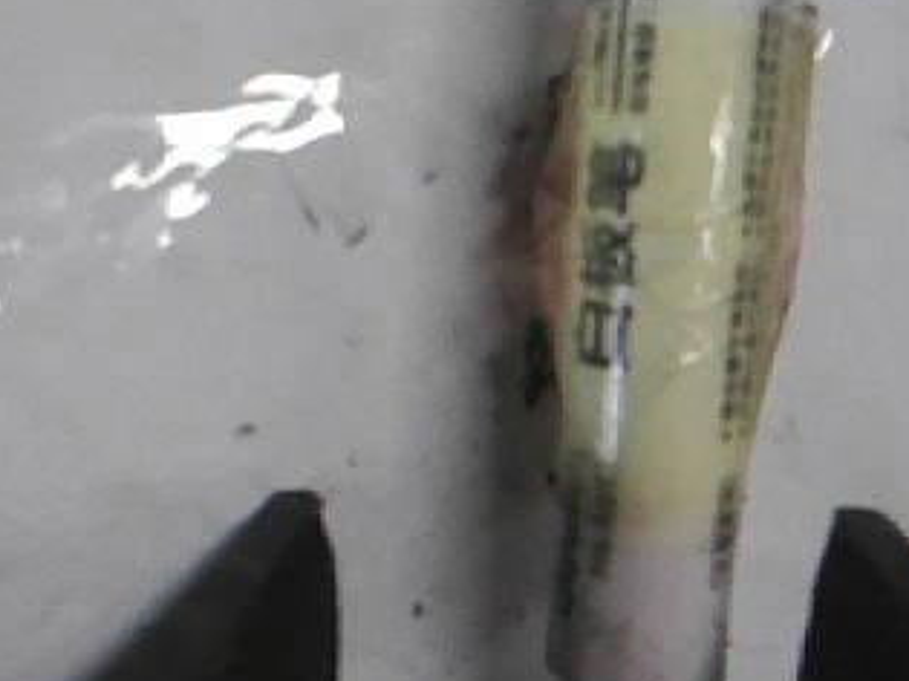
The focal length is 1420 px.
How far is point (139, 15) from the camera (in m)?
0.116
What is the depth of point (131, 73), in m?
0.116
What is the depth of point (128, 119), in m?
0.116
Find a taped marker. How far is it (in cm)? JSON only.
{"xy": [679, 246], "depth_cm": 11.2}
